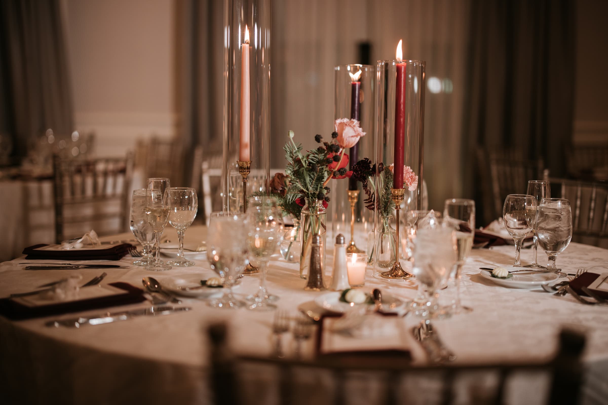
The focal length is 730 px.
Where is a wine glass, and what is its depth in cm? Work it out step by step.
Pixel: (463, 237)
Opposite edges: (458, 312), (461, 198)
Span in the image = sqrt((461 - 458)^2 + (312 - 198)^2) = 114 px
Actual span: about 19.7 cm
Depth = focal length * actual span / span in the image = 730 * 19.7 / 114 = 126.1 cm
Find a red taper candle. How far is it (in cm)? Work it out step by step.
Pixel: (400, 122)
Opposite edges: (397, 187), (400, 39)
Span in the image = sqrt((400 - 397)^2 + (187 - 39)^2) = 148 px
Actual span: about 27.4 cm
Depth = focal length * actual span / span in the image = 730 * 27.4 / 148 = 135.1 cm
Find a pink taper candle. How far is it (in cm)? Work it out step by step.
Pixel: (244, 101)
Opposite edges: (243, 160), (245, 25)
Span in the image = sqrt((245 - 243)^2 + (160 - 25)^2) = 135 px
Actual span: about 26.6 cm
Depth = focal length * actual span / span in the image = 730 * 26.6 / 135 = 143.8 cm
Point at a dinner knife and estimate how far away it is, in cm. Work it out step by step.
Pixel: (115, 317)
Opposite edges: (45, 324), (191, 307)
Span in the image = sqrt((191 - 45)^2 + (324 - 307)^2) = 147 px
Actual span: about 22.8 cm
Depth = focal length * actual span / span in the image = 730 * 22.8 / 147 = 113.2 cm
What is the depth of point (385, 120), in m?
1.453
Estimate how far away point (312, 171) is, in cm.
132.0
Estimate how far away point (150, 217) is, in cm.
141.0
